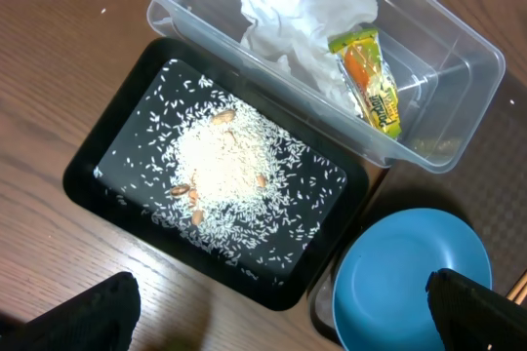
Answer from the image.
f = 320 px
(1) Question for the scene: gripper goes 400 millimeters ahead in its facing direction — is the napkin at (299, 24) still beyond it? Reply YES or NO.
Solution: NO.
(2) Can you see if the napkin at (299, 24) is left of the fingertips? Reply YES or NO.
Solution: NO.
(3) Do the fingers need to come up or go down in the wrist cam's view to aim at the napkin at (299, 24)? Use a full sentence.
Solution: To be aimed dead at the napkin at (299, 24), I should move in my camera view up.
